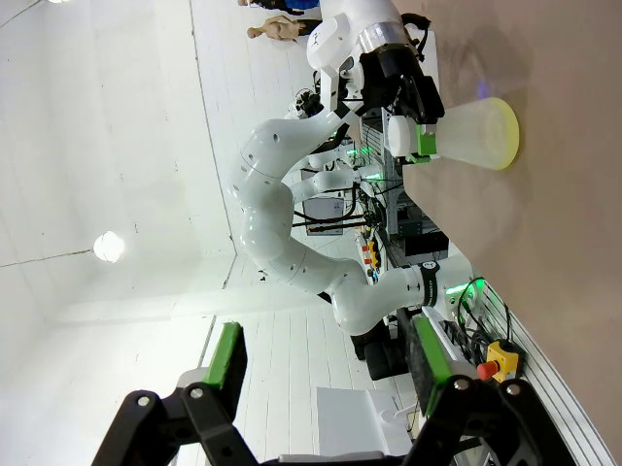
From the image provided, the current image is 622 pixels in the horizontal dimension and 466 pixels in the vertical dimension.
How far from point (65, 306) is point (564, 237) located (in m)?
4.72

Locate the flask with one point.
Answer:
(474, 128)

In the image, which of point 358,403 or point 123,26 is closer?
point 358,403

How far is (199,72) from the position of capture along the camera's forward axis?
3.62 m

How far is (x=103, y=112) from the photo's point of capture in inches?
140.09

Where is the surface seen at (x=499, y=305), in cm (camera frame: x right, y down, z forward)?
(45.2, 16.5, 76.4)

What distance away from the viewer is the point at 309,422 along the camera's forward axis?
2239 mm

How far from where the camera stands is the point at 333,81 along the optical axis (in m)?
0.46

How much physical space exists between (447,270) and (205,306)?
10.247ft

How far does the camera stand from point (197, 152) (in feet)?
13.12

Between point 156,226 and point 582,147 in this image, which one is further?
point 156,226

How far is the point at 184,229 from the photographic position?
434.3cm

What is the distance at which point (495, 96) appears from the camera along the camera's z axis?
437mm

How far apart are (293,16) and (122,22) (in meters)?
2.07

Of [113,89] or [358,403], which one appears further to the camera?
[113,89]

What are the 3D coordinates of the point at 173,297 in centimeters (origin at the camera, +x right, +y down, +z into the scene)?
(-158.5, 68.2, 373.4)

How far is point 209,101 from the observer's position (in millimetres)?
3786

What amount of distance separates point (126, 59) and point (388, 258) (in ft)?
12.14
